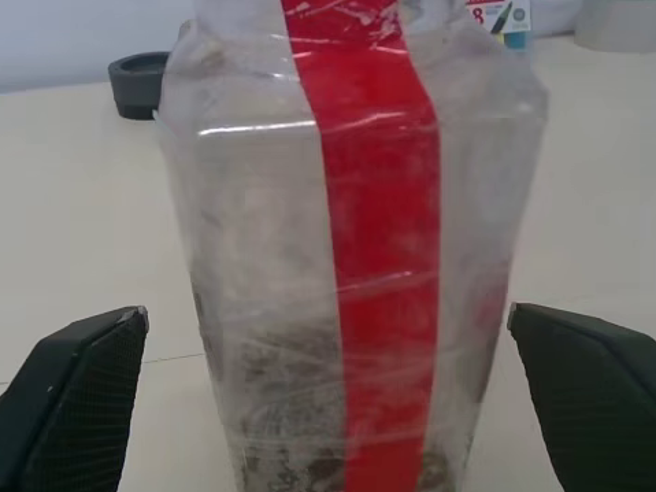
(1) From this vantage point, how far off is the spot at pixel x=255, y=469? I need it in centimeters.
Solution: The spot at pixel x=255, y=469 sits about 8.6 centimeters away.
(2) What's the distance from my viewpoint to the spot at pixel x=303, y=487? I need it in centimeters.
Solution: 8.8 centimeters.
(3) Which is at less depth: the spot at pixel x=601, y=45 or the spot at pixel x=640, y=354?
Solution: The nearer one is the spot at pixel x=640, y=354.
